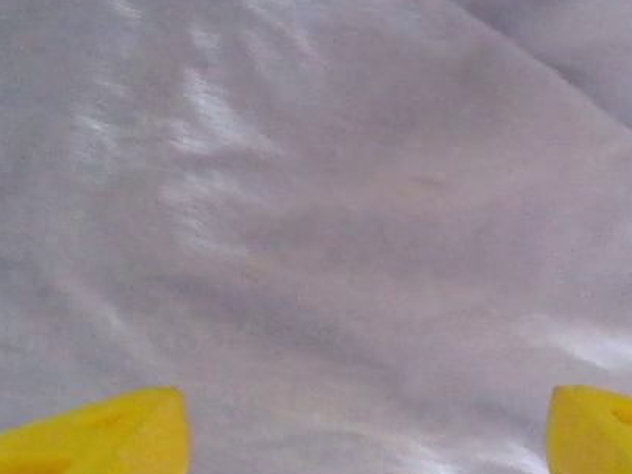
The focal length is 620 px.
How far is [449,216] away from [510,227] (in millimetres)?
15

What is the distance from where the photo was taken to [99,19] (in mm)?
112

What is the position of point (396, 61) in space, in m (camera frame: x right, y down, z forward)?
(0.016, -0.035, 0.120)

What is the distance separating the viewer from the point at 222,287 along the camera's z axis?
13.8 centimetres

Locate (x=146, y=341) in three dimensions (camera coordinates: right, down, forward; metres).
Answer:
(-0.037, 0.023, 0.142)

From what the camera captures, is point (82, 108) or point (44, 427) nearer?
point (44, 427)

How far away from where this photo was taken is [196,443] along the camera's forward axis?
15.6 centimetres

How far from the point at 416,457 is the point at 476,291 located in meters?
0.051

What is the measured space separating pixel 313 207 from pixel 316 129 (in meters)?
0.017

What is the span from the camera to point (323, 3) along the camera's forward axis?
114mm

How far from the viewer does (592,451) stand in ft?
0.253

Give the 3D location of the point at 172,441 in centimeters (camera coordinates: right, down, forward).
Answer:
(-2.0, 2.9, 9.2)

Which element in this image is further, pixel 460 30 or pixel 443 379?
pixel 443 379

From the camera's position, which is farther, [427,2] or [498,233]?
[498,233]

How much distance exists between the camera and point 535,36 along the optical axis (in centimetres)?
12.0

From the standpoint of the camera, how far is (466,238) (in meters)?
0.139

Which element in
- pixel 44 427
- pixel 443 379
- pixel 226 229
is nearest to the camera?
pixel 44 427

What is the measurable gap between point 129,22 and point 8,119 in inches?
1.17

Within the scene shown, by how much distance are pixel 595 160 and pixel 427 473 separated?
94 millimetres

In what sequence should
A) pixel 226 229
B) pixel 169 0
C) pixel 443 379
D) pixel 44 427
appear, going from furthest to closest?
1. pixel 443 379
2. pixel 226 229
3. pixel 169 0
4. pixel 44 427

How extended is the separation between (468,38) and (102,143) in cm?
7.5

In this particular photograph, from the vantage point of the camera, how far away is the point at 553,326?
152 millimetres

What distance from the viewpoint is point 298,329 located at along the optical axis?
0.474 feet
